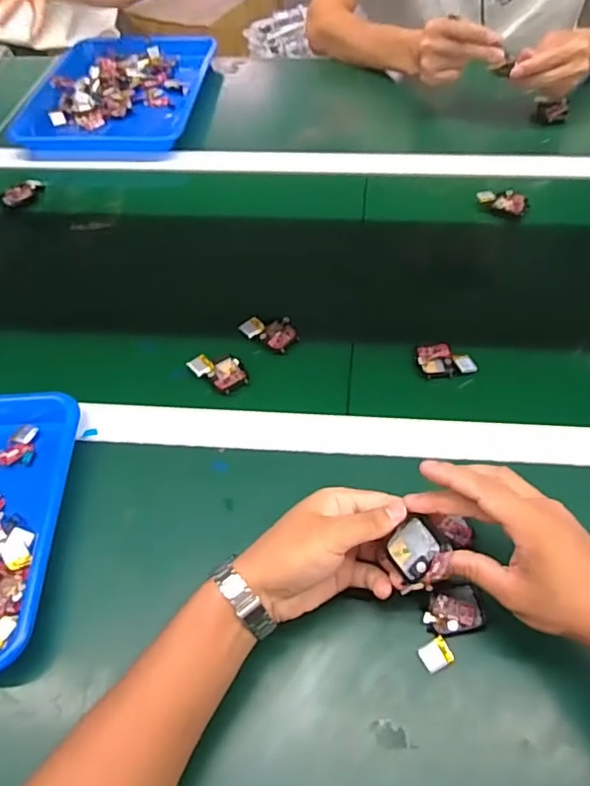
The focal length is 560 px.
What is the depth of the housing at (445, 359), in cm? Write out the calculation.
Opposite edges: (415, 364), (471, 358)
Real size ≈ 5.7 cm
Apparent size = √((471 − 415)² + (364 − 358)²) = 56 px
Depth = focal length × real size ÷ apparent size = 560 × 5.7 ÷ 56 = 57.0 cm
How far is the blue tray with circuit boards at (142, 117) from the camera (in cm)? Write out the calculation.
Opposite edges: (6, 138), (214, 41)
Real size ≈ 36.1 cm
Apparent size = √((214 − 6)² + (138 − 41)²) = 230 px
Depth = focal length × real size ÷ apparent size = 560 × 36.1 ÷ 230 = 87.9 cm
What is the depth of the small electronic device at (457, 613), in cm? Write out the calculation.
Opposite edges: (422, 618), (484, 618)
Real size ≈ 4.8 cm
Apparent size = 484 − 422 = 62 px
Depth = focal length × real size ÷ apparent size = 560 × 4.8 ÷ 62 = 43.4 cm
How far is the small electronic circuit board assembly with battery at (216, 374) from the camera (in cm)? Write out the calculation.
Opposite edges: (198, 355), (243, 386)
Real size ≈ 5.5 cm
Apparent size = √((243 − 198)² + (386 − 355)²) = 55 px
Depth = focal length × real size ÷ apparent size = 560 × 5.5 ÷ 55 = 56.0 cm
